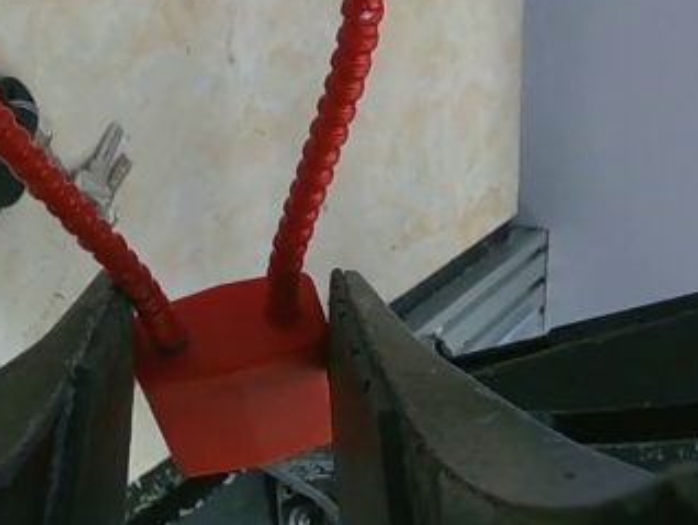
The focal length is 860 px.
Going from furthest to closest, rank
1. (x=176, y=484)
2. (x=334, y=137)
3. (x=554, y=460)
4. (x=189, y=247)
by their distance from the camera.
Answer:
(x=176, y=484) → (x=189, y=247) → (x=334, y=137) → (x=554, y=460)

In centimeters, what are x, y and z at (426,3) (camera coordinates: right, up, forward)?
(4.9, 16.5, 54.4)

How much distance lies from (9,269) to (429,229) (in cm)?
34.5

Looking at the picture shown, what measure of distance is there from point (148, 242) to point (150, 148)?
4.2 cm

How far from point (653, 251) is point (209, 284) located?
45.7 centimetres

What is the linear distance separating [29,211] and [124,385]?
21.1cm

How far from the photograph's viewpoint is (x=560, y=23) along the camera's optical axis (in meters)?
0.708

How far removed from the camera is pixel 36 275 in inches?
12.56

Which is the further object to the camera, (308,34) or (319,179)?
(308,34)

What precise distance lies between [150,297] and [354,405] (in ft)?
0.133

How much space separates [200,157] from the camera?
38.8 centimetres

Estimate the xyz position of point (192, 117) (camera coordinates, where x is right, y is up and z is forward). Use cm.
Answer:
(-7.1, 6.5, 37.7)

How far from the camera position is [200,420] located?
14.9 cm

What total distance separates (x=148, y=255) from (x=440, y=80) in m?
0.282

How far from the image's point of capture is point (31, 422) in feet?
0.267

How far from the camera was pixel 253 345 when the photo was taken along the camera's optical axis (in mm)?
144

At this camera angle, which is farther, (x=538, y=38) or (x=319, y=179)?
(x=538, y=38)

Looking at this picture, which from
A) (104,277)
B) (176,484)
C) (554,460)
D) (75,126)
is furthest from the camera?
(176,484)

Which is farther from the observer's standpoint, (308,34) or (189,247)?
(308,34)

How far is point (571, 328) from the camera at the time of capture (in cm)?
24.0

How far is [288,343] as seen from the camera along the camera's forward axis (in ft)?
0.473

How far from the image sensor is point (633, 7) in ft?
2.228

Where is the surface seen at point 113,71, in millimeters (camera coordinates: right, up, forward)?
(-95, 77, 332)
